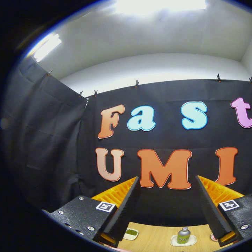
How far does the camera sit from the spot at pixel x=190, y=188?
50.8 centimeters

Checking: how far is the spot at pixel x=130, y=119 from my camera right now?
89.7 centimeters

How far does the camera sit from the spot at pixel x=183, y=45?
129.8 centimeters

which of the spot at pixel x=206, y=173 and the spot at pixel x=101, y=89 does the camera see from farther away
The spot at pixel x=101, y=89

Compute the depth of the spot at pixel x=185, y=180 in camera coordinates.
54.1 centimeters

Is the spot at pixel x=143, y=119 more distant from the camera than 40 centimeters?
Yes

